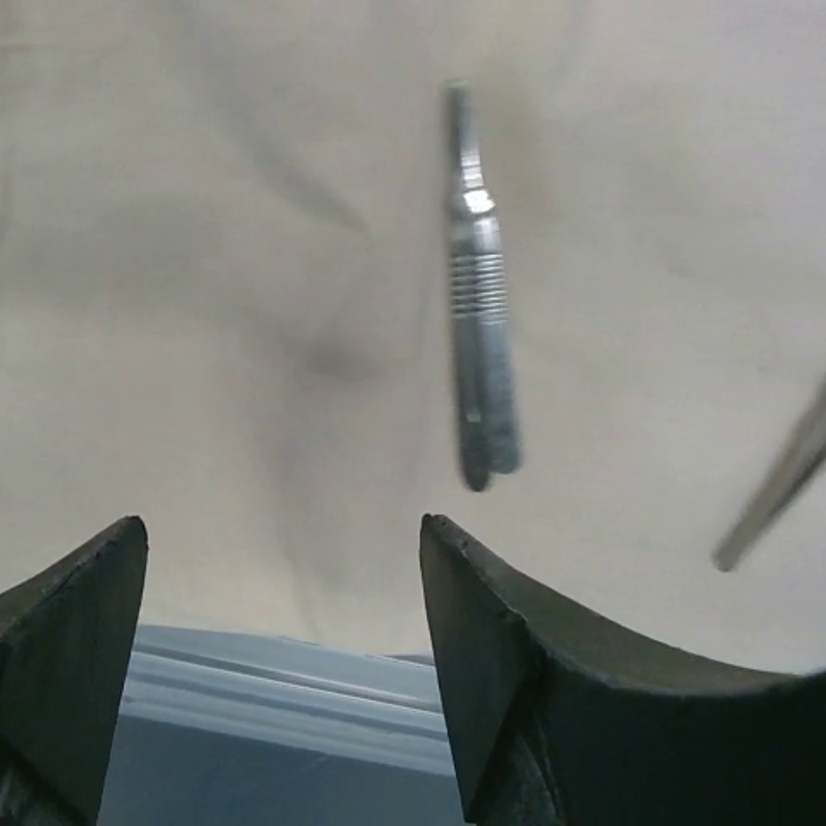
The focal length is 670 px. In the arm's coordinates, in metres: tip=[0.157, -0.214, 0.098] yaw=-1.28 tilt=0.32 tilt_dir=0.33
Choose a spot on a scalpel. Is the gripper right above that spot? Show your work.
Scalpel: at (482, 327)
Spot straight below the gripper: (296, 367)
Error right in the picture ≈ 0.058 m
Error up in the picture ≈ 0.016 m
Picture right, in the arm's axes = (cos(yaw), sin(yaw)) = (cos(-1.28), sin(-1.28)) = (0.287, -0.958)
Picture up, in the arm's axes = (-sin(yaw), cos(yaw)) = (0.958, 0.287)
Move = error right × picture right + error up × picture up = 0.058 × (0.287, -0.958) + 0.016 × (0.958, 0.287) = (0.032, -0.051) m
New position = tip + move = (0.157, -0.214) + (0.032, -0.051) = (0.189, -0.265) m
Distance to move = √(0.032² + (-0.051)²) = 0.060 m
Lined up (within 0.02 m)? 0.060 ≥ 0.02, so no
